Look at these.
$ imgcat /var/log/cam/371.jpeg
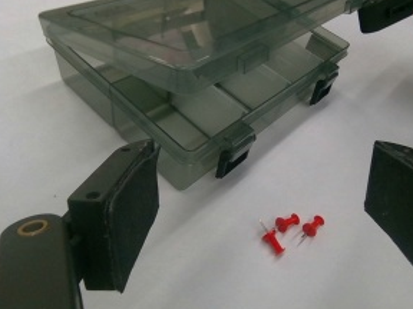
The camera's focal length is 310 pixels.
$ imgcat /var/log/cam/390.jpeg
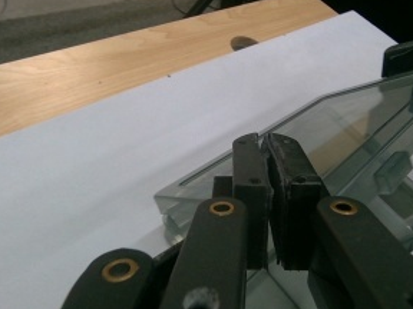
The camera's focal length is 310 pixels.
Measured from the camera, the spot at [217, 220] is 3 inches away.
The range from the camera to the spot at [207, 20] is 18 inches.
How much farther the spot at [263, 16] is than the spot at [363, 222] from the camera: 17 inches.
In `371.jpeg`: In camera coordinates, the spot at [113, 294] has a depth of 6 inches.
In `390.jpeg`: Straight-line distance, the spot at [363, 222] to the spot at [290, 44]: 16 inches.
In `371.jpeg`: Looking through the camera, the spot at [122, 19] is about 9 inches away.
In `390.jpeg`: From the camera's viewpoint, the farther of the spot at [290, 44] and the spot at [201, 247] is the spot at [290, 44].
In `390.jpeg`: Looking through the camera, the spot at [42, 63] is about 13 inches away.
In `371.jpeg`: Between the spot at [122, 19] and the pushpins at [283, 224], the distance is 7 inches.
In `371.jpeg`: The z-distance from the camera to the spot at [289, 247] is 7 inches.
